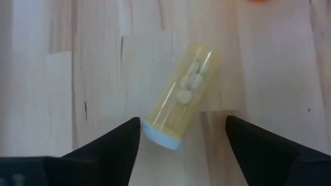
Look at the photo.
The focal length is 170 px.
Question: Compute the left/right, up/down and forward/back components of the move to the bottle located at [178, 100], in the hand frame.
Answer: Left by 0.3 cm; up by 1.4 cm; forward by 0.6 cm

